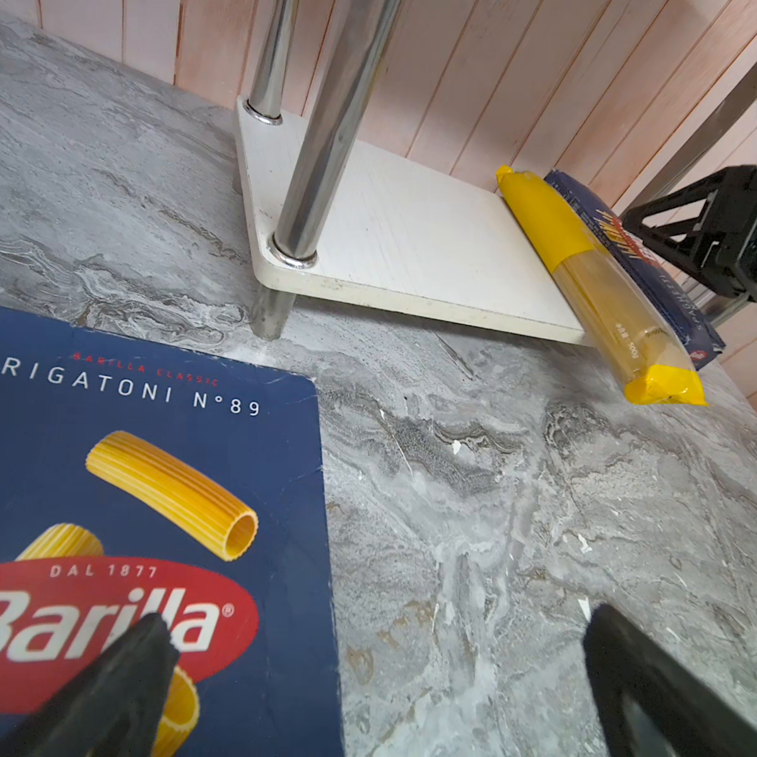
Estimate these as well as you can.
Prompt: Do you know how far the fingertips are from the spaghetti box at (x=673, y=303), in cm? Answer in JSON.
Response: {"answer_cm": 44.9}

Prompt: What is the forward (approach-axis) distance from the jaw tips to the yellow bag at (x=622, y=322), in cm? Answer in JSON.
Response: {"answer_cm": 28.0}

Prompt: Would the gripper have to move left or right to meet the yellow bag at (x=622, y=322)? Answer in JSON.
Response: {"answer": "right"}

